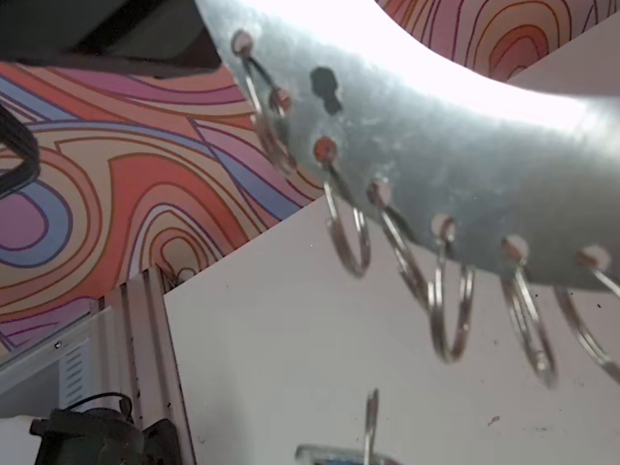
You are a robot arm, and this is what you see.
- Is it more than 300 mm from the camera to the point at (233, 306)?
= Yes
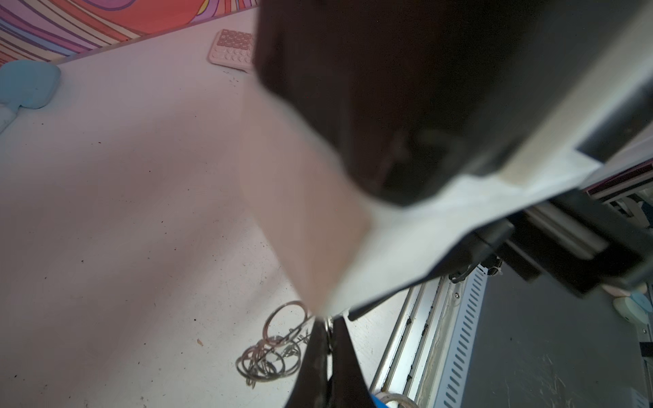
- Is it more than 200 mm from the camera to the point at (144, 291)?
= Yes
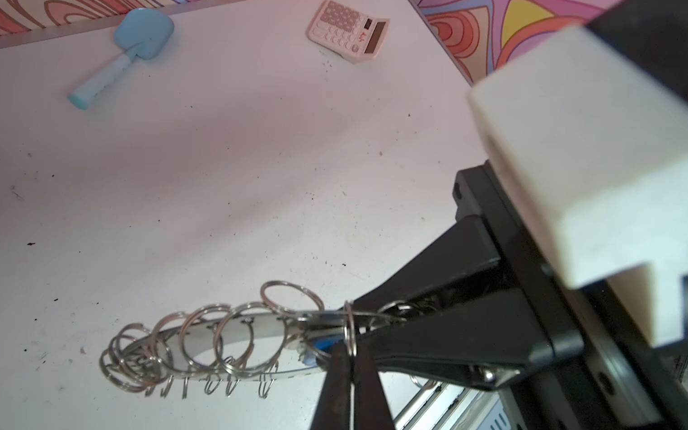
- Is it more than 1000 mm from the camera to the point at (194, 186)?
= No
